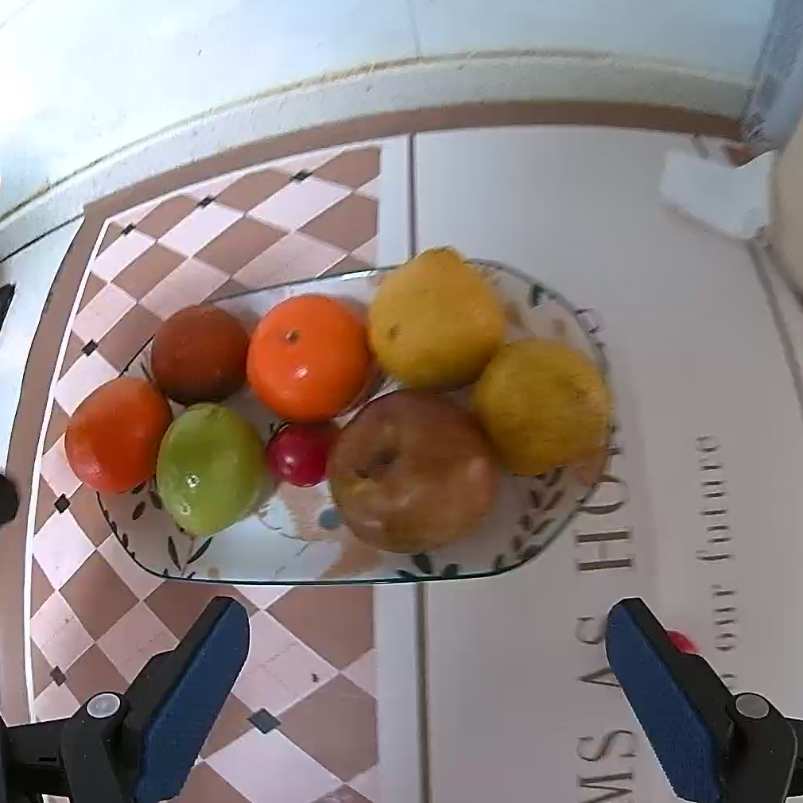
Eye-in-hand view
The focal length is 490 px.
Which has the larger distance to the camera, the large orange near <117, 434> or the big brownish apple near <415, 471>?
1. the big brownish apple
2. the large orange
2
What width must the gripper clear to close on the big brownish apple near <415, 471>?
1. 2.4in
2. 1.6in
1
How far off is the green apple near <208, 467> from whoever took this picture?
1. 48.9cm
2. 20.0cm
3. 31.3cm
2
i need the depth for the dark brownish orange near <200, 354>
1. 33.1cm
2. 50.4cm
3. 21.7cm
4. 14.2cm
3
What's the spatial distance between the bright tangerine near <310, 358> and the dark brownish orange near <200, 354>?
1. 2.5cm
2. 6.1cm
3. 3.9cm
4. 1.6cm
2
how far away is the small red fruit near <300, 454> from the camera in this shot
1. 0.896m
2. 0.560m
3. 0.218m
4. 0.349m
3
